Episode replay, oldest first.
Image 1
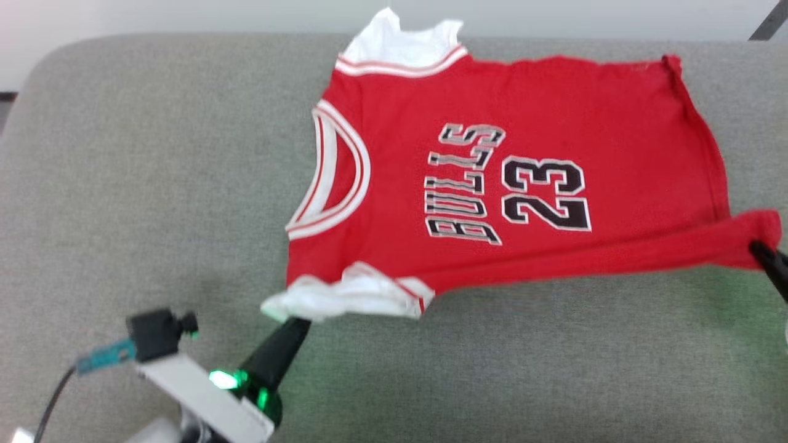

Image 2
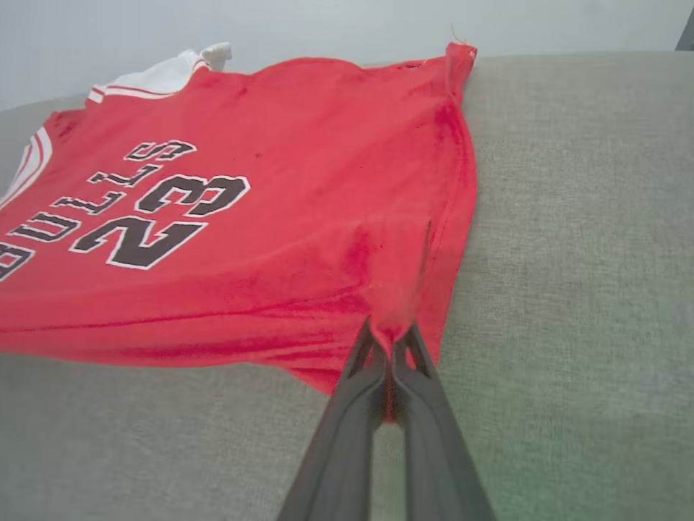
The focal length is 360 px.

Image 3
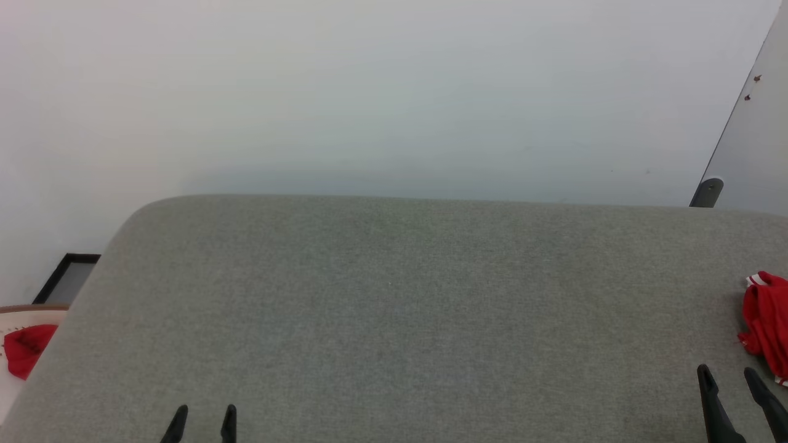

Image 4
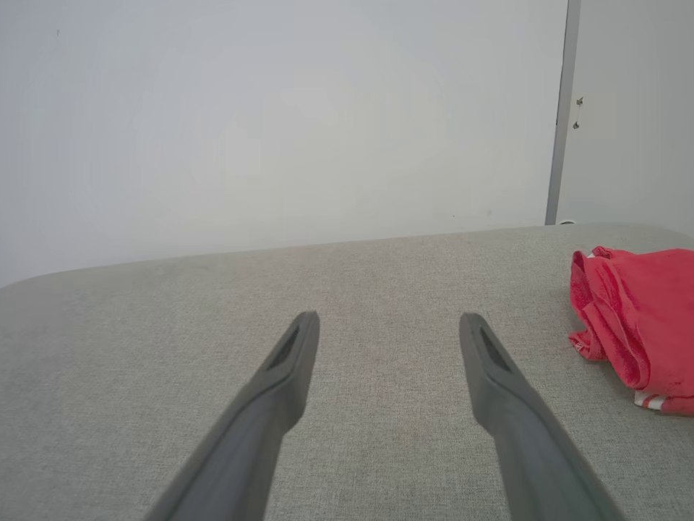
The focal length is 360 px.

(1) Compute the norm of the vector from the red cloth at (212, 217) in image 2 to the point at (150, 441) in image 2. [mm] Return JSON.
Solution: {"value_mm": 131}
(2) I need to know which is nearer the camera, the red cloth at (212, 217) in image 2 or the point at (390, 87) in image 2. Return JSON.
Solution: {"value": "red cloth at (212, 217) in image 2"}
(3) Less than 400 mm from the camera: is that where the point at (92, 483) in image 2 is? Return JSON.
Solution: {"value": true}
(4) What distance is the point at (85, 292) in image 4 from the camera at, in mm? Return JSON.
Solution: {"value_mm": 530}
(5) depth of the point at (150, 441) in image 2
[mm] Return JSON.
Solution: {"value_mm": 194}
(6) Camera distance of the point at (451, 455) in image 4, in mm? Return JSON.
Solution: {"value_mm": 213}
